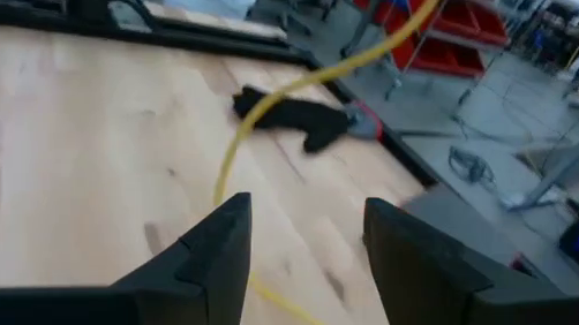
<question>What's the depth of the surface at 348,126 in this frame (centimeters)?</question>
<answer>53.2 cm.</answer>
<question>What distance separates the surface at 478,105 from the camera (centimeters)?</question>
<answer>It's 381.4 cm away.</answer>
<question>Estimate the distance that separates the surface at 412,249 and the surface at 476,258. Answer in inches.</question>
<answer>Somewhere around 0.5 in.</answer>
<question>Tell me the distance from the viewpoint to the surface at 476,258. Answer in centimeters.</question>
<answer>That's 7.2 cm.</answer>
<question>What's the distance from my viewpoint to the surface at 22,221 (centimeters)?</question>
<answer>Its depth is about 24.8 cm.</answer>
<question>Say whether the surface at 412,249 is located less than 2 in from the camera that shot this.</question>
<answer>no</answer>
